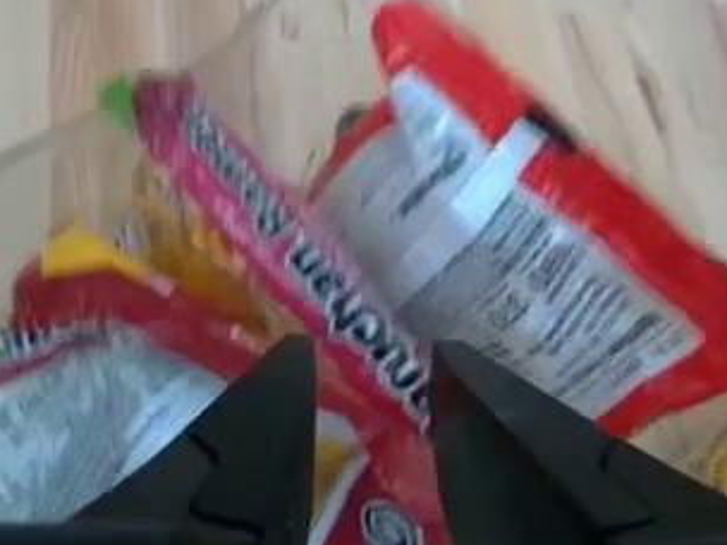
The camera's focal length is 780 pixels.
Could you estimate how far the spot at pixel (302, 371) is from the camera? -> 9.1 centimeters
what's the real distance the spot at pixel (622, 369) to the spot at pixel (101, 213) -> 18.3 centimeters
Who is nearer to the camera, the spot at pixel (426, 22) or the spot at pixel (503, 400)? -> the spot at pixel (503, 400)
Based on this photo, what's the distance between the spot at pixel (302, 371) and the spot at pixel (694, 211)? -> 28.8 centimeters
